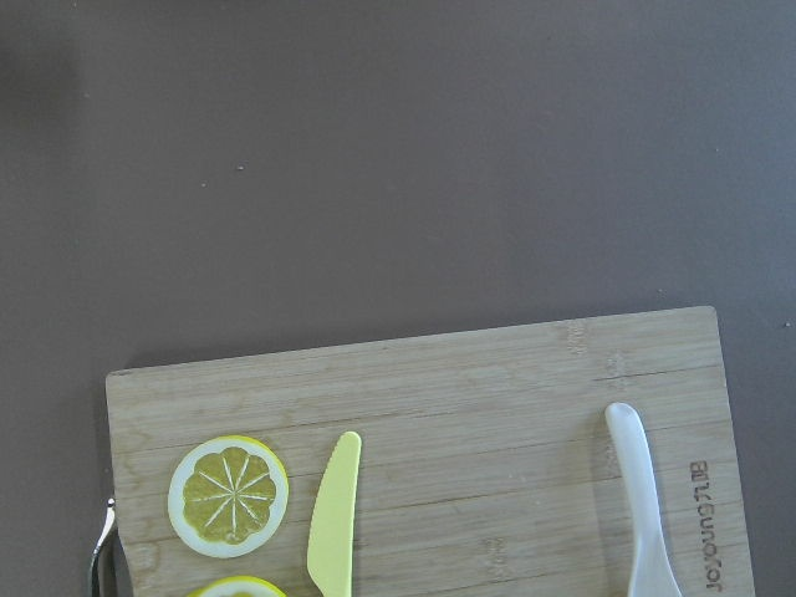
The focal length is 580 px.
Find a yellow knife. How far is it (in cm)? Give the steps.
Pixel: (330, 546)
Edges: (314, 512), (353, 515)
Size in pixels = √((353 − 314)² + (515 − 512)²) = 39 px
Actual size ≈ 2.0 cm
Distance from the camera = focal length × actual size / size in pixels = 580 × 2.0 / 39 = 29.7 cm
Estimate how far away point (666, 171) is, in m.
0.345
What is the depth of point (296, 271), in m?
0.317
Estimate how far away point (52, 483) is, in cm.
29.3
